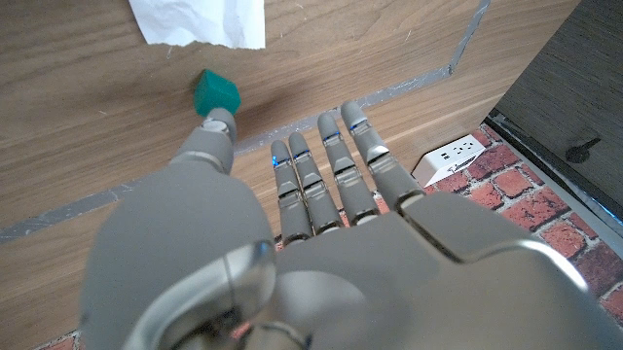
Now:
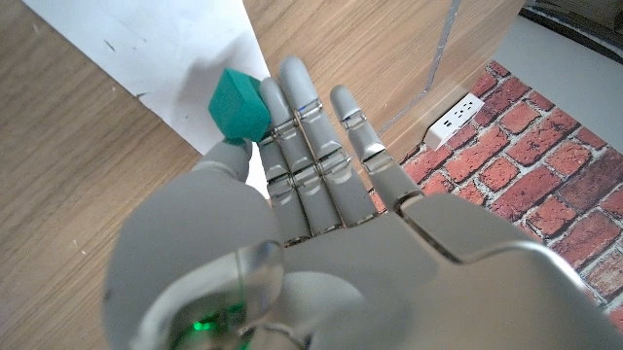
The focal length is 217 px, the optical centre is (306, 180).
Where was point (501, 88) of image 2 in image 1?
[495, 150]
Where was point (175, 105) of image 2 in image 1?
out of view
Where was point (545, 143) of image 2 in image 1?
[539, 216]
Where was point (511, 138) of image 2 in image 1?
[505, 200]
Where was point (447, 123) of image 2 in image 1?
[444, 156]
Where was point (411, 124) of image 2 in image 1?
[414, 127]
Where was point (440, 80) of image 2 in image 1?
[465, 69]
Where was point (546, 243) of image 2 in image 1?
hidden
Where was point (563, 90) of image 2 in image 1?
hidden
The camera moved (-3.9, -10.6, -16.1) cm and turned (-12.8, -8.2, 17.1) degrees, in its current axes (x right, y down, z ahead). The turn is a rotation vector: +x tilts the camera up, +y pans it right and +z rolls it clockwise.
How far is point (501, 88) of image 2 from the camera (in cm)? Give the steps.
Same point in image 1: (495, 150)
Lens distortion: small, but non-square pixels can throw off triangulation
Depth ≈ 62.5 cm
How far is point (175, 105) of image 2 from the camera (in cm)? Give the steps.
Same point in image 1: out of view, so can't triangulate
Depth ≈ 13.9 cm
